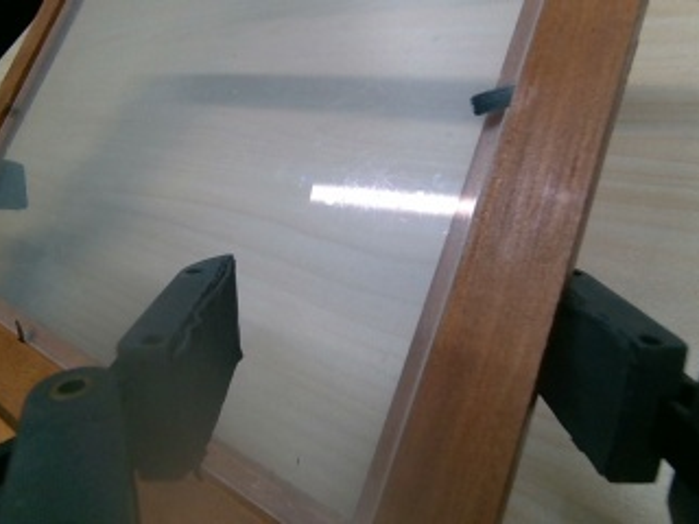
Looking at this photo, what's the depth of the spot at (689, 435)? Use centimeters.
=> That's 6.4 cm.
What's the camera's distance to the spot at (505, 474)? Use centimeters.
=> Around 7.2 cm.
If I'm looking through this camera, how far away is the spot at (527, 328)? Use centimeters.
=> About 7.6 cm.
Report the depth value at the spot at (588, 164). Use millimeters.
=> 81 mm or so.
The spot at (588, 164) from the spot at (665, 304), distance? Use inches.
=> It comes to 2.8 in.
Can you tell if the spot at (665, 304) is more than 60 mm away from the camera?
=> Yes
